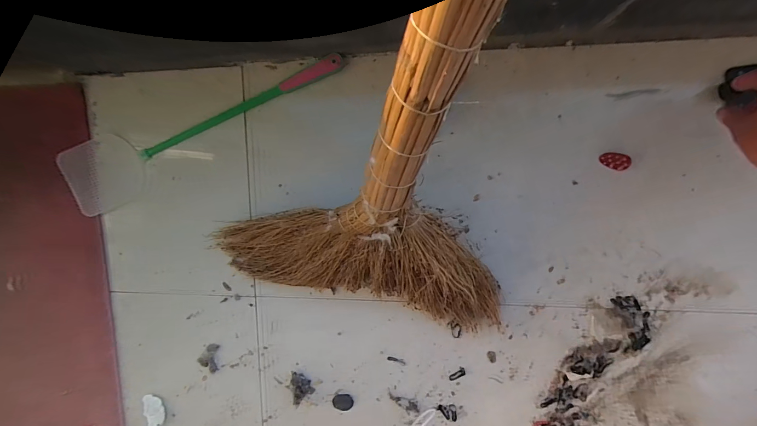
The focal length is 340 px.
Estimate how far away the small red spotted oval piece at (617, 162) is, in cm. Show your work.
Edge pixels: (598, 157), (631, 164)
True size ≈ 4.6 cm
Size in the image = √((631 - 598)² + (164 - 157)²) = 34 px
Depth = focal length × true size / size in the image = 340 × 4.6 / 34 = 46.0 cm
